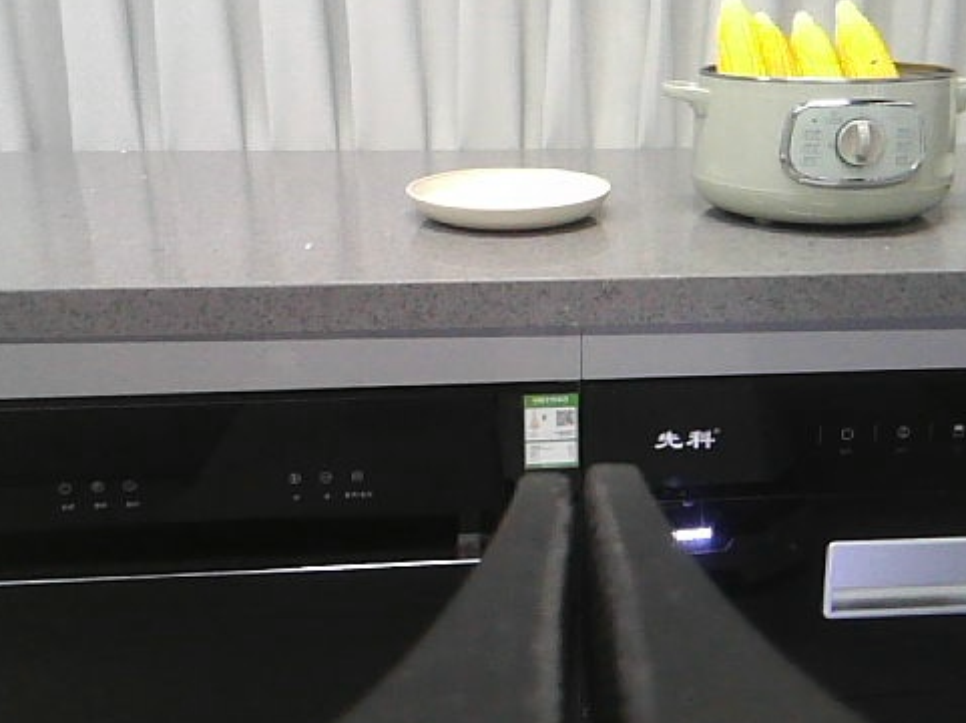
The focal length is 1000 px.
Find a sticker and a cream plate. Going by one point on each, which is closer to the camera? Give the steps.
Sticker: pixel (549, 410), depth ≈ 79.1 cm
Cream plate: pixel (483, 187), depth ≈ 101.3 cm
Comparison: 79.1 < 101.3
Closer to the camera: sticker
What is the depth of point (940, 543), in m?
0.854
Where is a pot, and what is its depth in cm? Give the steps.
Position in the image: (790, 149)
Edges: (696, 146), (955, 143)
Size in pixels = √((955 - 696)² + (146 - 143)²) = 259 px
Physical size ≈ 22.5 cm
Distance = focal length · physical size / size in pixels = 1000 · 22.5 / 259 = 86.9 cm
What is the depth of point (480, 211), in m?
0.859
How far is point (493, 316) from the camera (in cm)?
75.6
